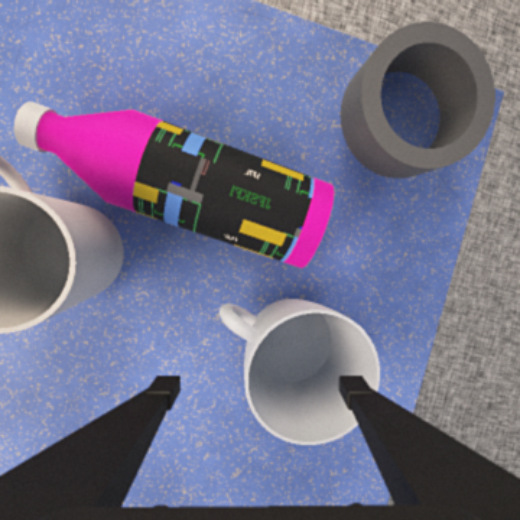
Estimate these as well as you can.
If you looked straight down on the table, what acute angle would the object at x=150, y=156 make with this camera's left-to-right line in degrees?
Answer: 19
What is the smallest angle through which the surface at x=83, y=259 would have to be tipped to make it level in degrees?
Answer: 90
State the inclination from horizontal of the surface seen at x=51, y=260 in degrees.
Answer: 0
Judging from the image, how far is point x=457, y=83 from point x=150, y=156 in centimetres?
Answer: 24.3
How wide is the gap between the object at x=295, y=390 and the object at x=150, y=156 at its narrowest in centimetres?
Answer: 2.5
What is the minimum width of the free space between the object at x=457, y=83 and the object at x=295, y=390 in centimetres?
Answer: 12.0
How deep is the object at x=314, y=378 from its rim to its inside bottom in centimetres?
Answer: 8.0
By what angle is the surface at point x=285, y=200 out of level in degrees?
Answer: 11
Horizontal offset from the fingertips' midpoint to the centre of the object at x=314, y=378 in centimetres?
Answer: 5.3
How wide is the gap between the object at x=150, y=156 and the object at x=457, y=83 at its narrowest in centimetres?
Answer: 4.3
